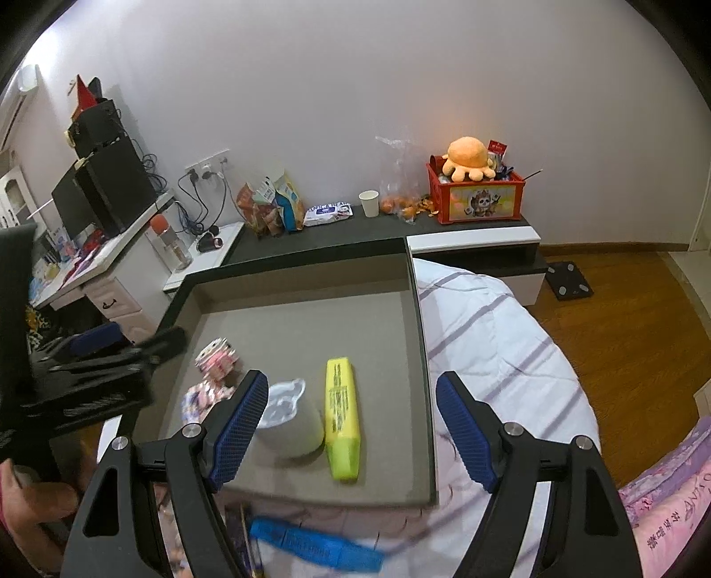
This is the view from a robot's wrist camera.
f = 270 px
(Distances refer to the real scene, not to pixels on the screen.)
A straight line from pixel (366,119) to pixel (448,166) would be 0.345 m long.
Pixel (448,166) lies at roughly 0.827 m from the camera.
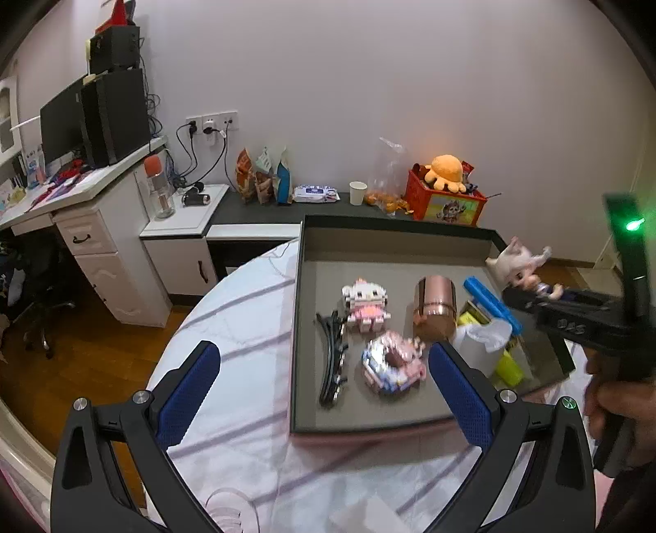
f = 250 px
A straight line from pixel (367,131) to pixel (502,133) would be 0.729 m long.
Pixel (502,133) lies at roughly 0.890 m from the camera.
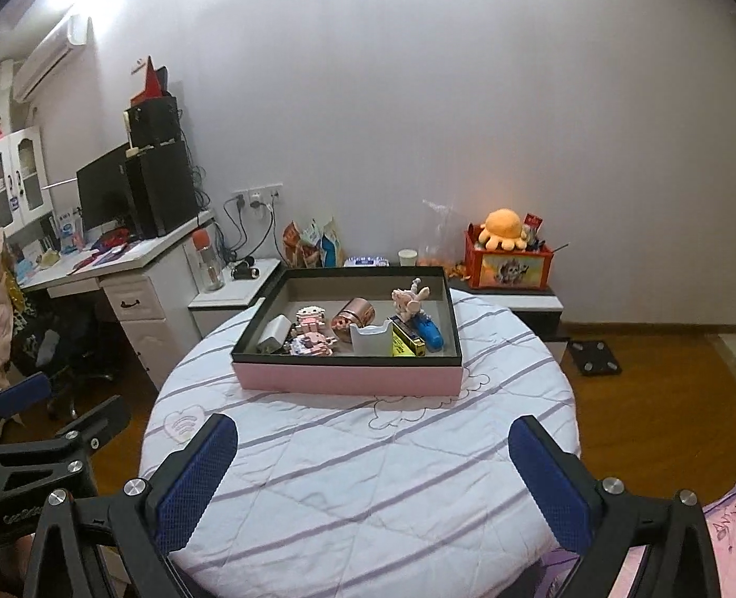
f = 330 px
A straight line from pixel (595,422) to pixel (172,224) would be 1.932 m long.
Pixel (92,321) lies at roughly 1.333 m from the camera.
